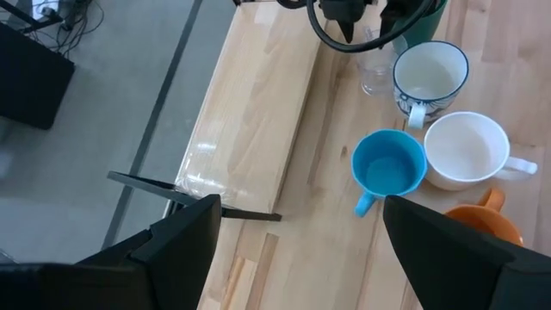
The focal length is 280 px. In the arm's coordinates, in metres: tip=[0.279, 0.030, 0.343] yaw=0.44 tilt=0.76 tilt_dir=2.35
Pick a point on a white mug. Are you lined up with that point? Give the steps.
White mug: pixel (467, 146)
Going straight down, the gripper lands at: (357, 247)
Error right in the picture: about 0.146 m
Error up in the picture: about 0.108 m
Picture right, in the arm's axes = (cos(yaw), sin(yaw)) = (cos(0.44), sin(0.44)) = (0.905, 0.426)
Picture up, in the arm's axes = (-sin(yaw), cos(yaw)) = (-0.426, 0.905)
Move = error right * picture right + error up * picture up = 0.146 * (0.905, 0.426) + 0.108 * (-0.426, 0.905) = (0.086, 0.160) m
New position = tip + move = (0.279, 0.030) + (0.086, 0.160) = (0.365, 0.190) m
Length of the move = sqrt(0.086^2 + 0.160^2) = 0.182 m
Lined up (within 0.02 m)? 0.182 >= 0.02, so no
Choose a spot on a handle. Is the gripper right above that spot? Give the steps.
Handle: pixel (366, 201)
Going straight down, the gripper lands at: (357, 247)
Error right in the picture: about 0.021 m
Error up in the picture: about 0.052 m
Picture right, in the arm's axes = (cos(yaw), sin(yaw)) = (cos(0.44), sin(0.44)) = (0.905, 0.426)
Picture up, in the arm's axes = (-sin(yaw), cos(yaw)) = (-0.426, 0.905)
Move = error right * picture right + error up * picture up = 0.021 * (0.905, 0.426) + 0.052 * (-0.426, 0.905) = (-0.003, 0.056) m
New position = tip + move = (0.279, 0.030) + (-0.003, 0.056) = (0.276, 0.086) m
Length of the move = sqrt((-0.003)^2 + 0.056^2) = 0.056 m
Lined up (within 0.02 m)? 0.056 >= 0.02, so no
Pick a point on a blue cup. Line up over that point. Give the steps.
Blue cup: pixel (389, 158)
Going straight down, the gripper lands at: (357, 247)
Error right in the picture: about 0.061 m
Error up in the picture: about 0.126 m
Picture right, in the arm's axes = (cos(yaw), sin(yaw)) = (cos(0.44), sin(0.44)) = (0.905, 0.426)
Picture up, in the arm's axes = (-sin(yaw), cos(yaw)) = (-0.426, 0.905)
Move = error right * picture right + error up * picture up = 0.061 * (0.905, 0.426) + 0.126 * (-0.426, 0.905) = (0.002, 0.140) m
New position = tip + move = (0.279, 0.030) + (0.002, 0.140) = (0.281, 0.170) m
Length of the move = sqrt(0.002^2 + 0.140^2) = 0.140 m
Already lined up (within 0.02 m)? 0.140 >= 0.02, so no
